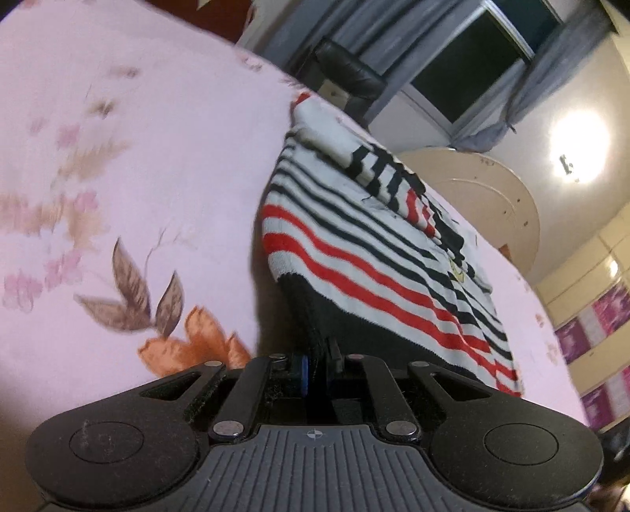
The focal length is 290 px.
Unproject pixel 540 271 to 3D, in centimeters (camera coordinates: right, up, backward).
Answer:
(233.8, 1.6, -241.9)

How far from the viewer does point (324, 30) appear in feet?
3.835

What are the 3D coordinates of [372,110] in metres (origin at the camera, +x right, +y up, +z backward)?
(0.324, 0.926, -1.474)

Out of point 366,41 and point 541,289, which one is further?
point 541,289

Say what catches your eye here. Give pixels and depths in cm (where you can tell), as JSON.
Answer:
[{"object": "dark window", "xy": [473, 59]}, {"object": "pink flowered bedsheet", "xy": [138, 177], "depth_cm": 15.4}, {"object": "black chair", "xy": [347, 75], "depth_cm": 125.3}, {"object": "small knitted sweater", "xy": [354, 236], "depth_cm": 27.3}]

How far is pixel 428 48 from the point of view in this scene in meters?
1.207

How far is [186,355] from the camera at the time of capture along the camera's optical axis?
11.9cm

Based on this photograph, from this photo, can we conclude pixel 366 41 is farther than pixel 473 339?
Yes

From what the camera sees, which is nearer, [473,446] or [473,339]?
[473,446]

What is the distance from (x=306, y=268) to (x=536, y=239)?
278.5 cm

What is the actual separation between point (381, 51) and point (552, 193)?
5.983ft

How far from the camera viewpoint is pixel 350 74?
4.113 feet

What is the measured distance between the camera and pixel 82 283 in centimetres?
9.8

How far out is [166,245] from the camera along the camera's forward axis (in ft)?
0.471

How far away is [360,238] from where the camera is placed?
27.9 cm

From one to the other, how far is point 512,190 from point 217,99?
2.288 meters

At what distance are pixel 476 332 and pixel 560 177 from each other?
2.467 m

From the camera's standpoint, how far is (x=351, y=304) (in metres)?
0.208
